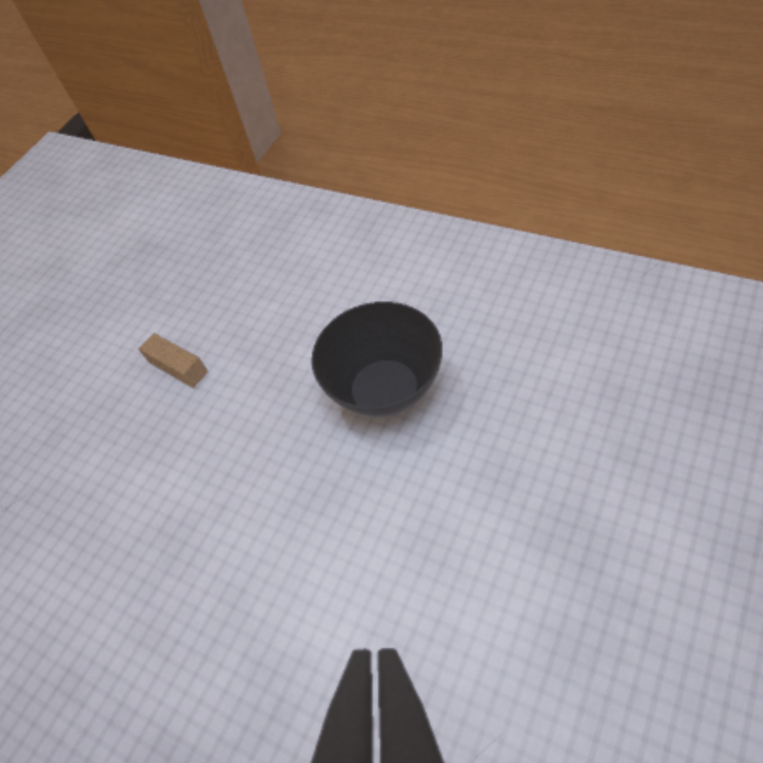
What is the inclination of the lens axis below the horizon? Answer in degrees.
Approximately 55°.
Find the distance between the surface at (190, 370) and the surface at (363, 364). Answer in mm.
Approximately 134 millimeters.
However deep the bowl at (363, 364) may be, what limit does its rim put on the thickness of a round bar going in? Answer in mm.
Approximately 88 millimeters.
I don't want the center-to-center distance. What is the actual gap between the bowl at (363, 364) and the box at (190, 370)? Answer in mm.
Approximately 104 millimeters.
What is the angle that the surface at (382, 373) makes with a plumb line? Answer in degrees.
Approximately 90°.
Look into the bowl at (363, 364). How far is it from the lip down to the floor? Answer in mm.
Approximately 43 millimeters.
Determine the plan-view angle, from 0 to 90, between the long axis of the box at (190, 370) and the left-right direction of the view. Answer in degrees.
Approximately 34°.
